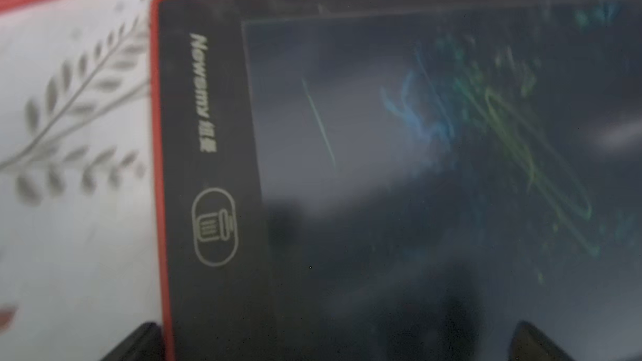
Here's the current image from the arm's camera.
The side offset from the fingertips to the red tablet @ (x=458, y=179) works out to 4.2 centimetres to the right.
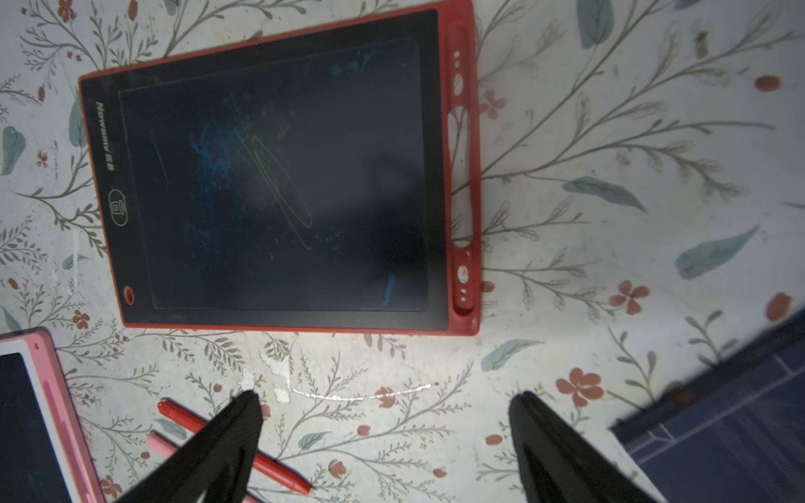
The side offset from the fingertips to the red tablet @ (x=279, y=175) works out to 6.0 centimetres to the left.
